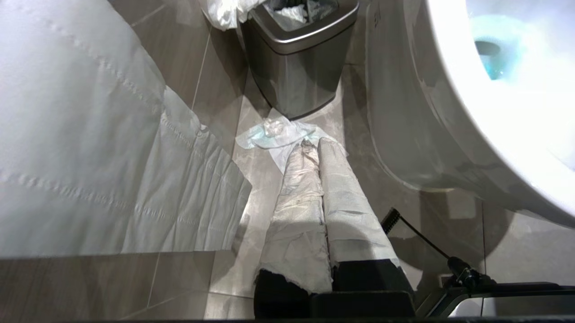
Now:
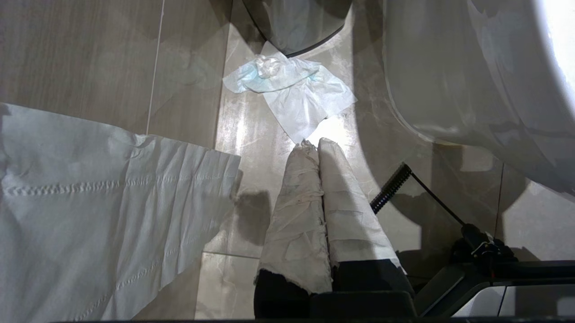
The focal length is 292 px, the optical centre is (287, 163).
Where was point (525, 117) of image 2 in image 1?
[459, 140]
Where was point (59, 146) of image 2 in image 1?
[175, 111]
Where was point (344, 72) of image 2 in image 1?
[337, 132]
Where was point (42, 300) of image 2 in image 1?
[157, 188]
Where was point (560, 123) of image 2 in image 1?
[475, 138]
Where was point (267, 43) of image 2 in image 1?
[272, 109]
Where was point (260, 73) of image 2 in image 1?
[267, 133]
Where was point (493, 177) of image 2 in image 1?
[475, 220]
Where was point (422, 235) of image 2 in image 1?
[420, 279]
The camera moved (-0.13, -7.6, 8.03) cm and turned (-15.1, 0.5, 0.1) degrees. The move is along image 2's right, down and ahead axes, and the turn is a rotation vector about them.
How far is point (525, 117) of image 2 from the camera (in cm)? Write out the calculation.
Same point in image 1: (459, 140)
Lens distortion: small
Without the rotation = (459, 140) rotated by (15.1, -0.5, -0.1) degrees = (465, 59)
Parallax in x = 465 - 525 = -60 px
Pixels from centre = 465 - 287 = 178 px
Depth = (focal length * move right - pixels from centre * move ahead) / parallax = (292 * (-0.13) - 178 * 8.03) / (-60) = (-37.96 - 1429.34) / (-60) = -1467.3 / (-60) = 24.5 cm
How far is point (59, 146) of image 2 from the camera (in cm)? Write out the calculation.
Same point in image 1: (175, 111)
Lens distortion: small
Without the rotation = (175, 111) rotated by (15.1, -0.5, -0.1) degrees = (162, 25)
Parallax in y = 25 - 146 = -121 px
Pixels from centre = 25 - 163 = -138 px
Depth = (focal length * move down - pixels from centre * move ahead) / parallax = (292 * (-7.6) - (-138) * 8.03) / (-121) = (-2219.2 - (-1108.14)) / (-121) = -1111.06 / (-121) = 9.2 cm
